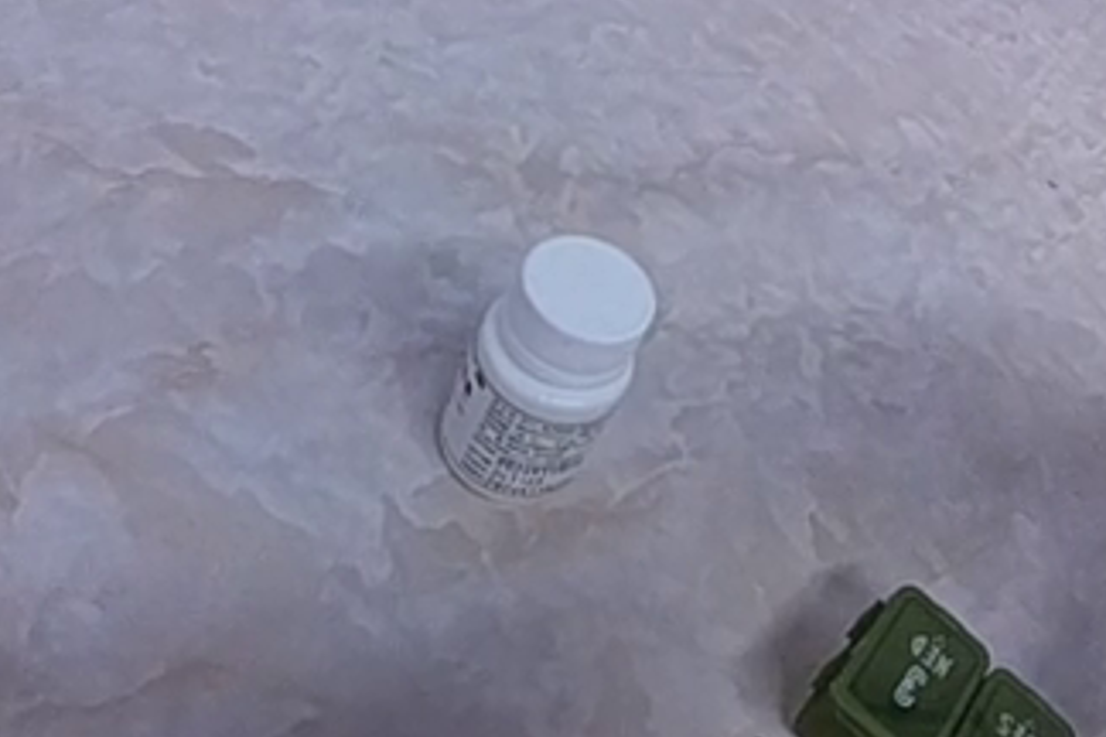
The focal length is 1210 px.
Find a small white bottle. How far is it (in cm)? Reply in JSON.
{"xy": [551, 353], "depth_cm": 23.6}
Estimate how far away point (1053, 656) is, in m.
0.317
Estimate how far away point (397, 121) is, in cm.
33.1
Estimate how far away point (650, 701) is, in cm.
25.8
